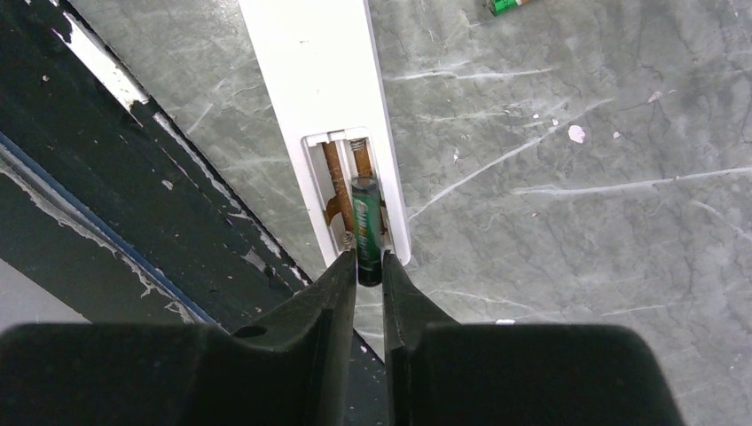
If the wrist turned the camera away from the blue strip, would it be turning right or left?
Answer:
right
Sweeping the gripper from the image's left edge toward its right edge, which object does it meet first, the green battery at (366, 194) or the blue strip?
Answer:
the blue strip
